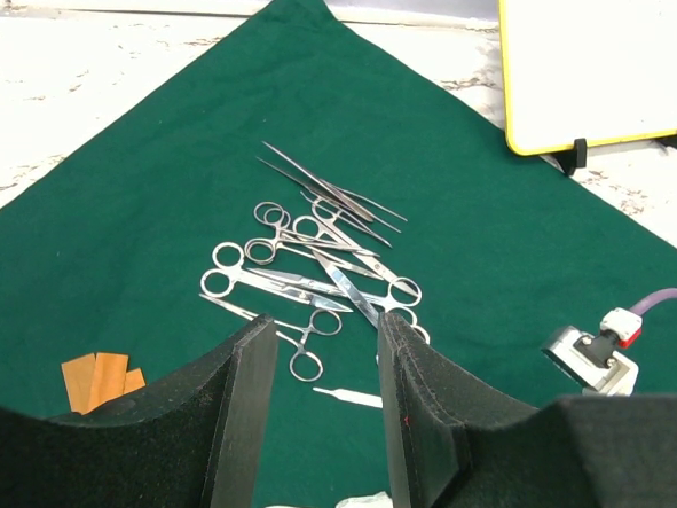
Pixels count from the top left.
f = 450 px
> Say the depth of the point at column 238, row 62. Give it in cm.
49.1 centimetres
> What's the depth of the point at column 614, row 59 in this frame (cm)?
47.1 centimetres
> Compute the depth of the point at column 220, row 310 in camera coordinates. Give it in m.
0.391 metres
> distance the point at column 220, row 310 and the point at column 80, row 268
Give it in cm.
12.6 centimetres
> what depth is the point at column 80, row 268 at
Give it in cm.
38.9 centimetres
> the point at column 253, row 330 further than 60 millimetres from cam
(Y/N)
Y
